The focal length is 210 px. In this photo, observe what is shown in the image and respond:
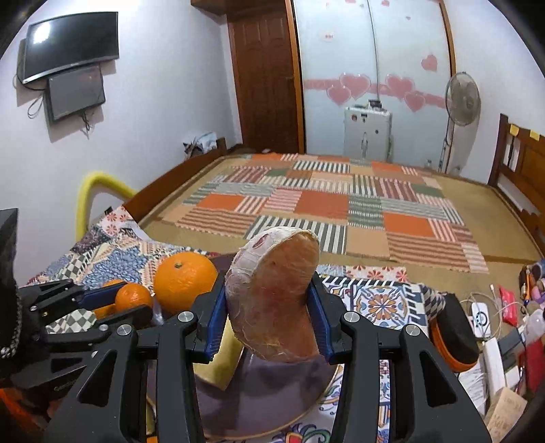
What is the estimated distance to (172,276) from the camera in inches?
6.64

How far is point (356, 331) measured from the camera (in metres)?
0.067

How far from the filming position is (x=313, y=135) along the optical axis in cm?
183.2

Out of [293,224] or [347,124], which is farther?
[347,124]

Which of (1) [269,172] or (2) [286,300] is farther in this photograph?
(1) [269,172]

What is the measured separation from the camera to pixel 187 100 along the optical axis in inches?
66.10

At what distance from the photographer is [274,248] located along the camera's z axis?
0.094 m

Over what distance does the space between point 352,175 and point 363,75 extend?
123.8 centimetres

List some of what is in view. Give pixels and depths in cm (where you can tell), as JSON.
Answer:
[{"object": "plate", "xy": [273, 409]}, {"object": "pomelo segment", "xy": [273, 297], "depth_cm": 9.8}, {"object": "bed", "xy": [323, 203], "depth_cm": 71.7}]

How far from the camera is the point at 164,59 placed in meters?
1.230

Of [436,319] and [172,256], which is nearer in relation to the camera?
[172,256]

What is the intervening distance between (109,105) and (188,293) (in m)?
1.500

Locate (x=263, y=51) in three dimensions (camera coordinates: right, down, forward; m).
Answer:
(-0.036, -2.107, 1.893)

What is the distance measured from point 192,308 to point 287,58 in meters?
2.694

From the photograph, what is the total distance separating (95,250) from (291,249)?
0.421m

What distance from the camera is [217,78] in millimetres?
2041

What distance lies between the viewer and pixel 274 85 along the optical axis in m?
2.126

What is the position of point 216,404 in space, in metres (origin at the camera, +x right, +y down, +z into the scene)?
(-0.038, 0.136, 0.115)
